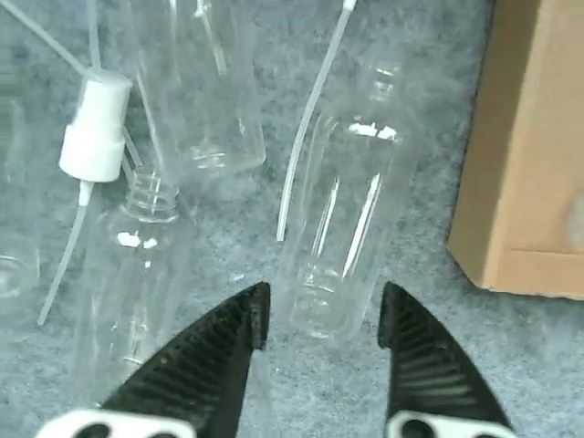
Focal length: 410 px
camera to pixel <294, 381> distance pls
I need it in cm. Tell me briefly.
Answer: Around 22.3 centimeters.
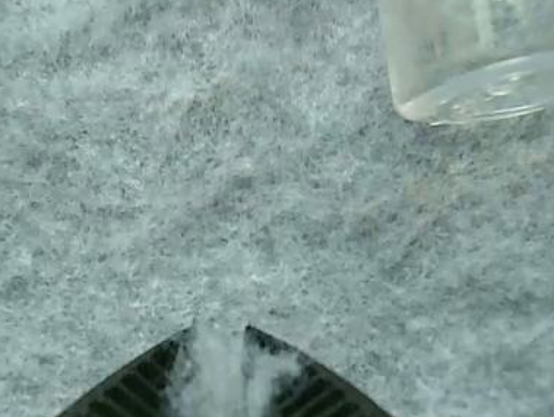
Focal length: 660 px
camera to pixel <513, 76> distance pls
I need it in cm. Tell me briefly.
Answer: Around 11.3 centimeters.
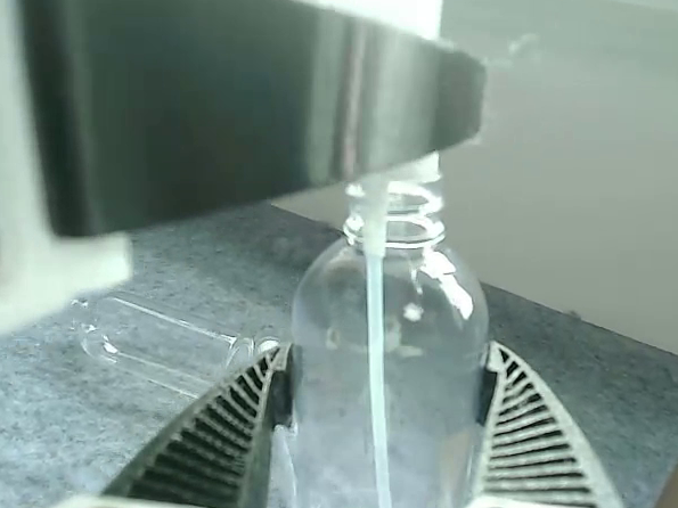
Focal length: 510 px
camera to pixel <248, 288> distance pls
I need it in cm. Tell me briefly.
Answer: Around 40.0 centimeters.
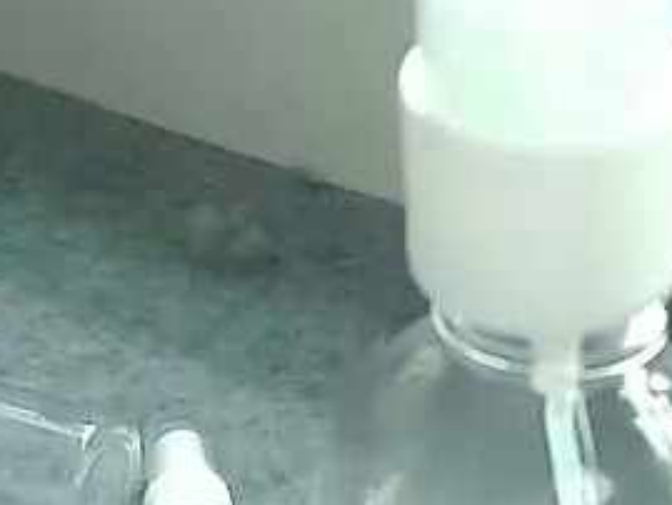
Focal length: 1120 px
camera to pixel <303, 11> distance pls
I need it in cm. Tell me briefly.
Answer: Around 49.5 centimeters.
